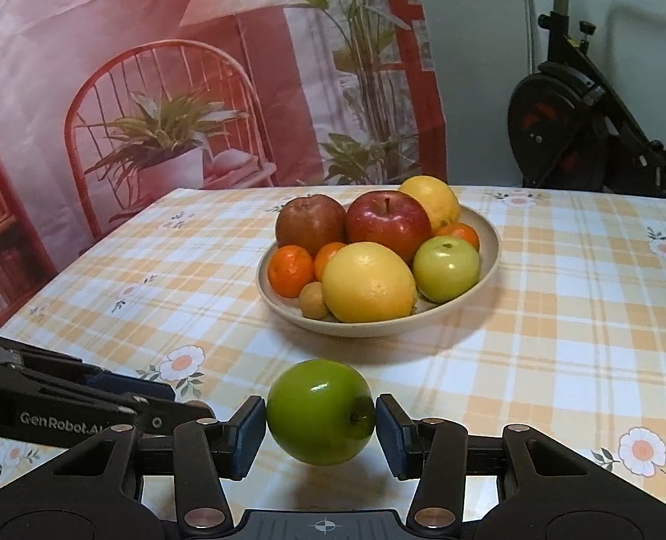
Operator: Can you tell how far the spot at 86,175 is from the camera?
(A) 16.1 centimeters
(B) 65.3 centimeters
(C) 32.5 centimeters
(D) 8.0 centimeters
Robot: B
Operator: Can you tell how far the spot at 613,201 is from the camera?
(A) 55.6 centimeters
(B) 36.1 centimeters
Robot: B
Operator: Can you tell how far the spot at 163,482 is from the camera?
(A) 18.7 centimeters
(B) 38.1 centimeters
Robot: A
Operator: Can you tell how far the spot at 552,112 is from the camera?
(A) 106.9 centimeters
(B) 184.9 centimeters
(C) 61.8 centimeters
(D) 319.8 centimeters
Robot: A
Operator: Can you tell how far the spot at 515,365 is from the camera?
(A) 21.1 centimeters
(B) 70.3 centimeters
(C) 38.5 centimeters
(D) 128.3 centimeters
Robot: A
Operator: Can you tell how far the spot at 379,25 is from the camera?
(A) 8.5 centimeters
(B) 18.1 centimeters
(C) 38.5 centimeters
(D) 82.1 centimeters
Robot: D
